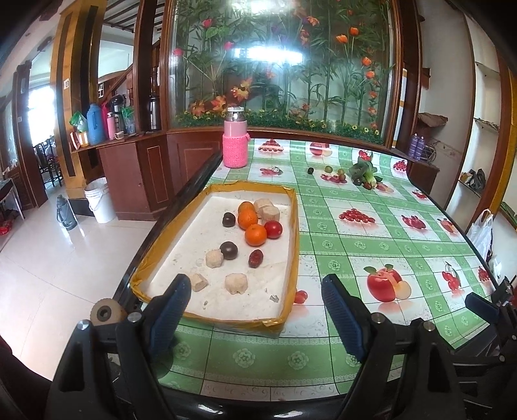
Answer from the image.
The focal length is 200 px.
The spot occupied by the small beige chunk at (236, 282) is where the knitted cover at (234, 146) needs to end up; what move in the camera's left/right, up/down and forward/back directions gets it there?
(a) 36 millimeters to the left, 292 millimeters down and 305 millimeters back
(b) 36 millimeters to the right, 292 millimeters up and 305 millimeters back
(c) 36 millimeters to the right, 292 millimeters down and 305 millimeters back
(d) 36 millimeters to the left, 292 millimeters up and 305 millimeters back
(c)
At a 60 millimeters opening, is the small beige chunk too wide for the gripper fingers?
(a) No
(b) Yes
(a)
